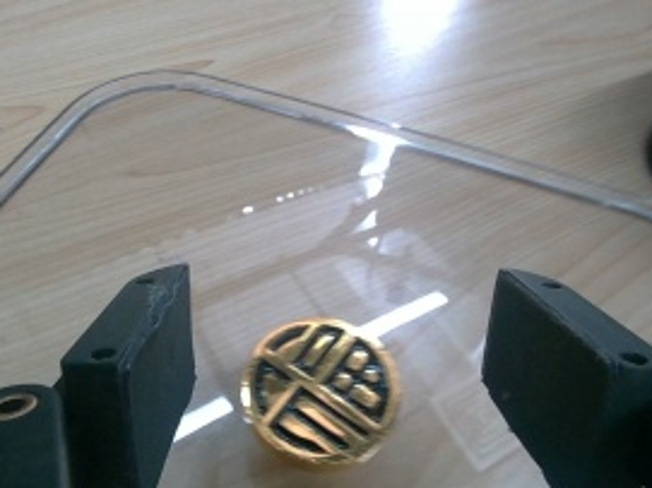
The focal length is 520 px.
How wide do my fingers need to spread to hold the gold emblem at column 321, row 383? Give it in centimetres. 3
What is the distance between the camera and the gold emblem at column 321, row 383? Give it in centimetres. 11
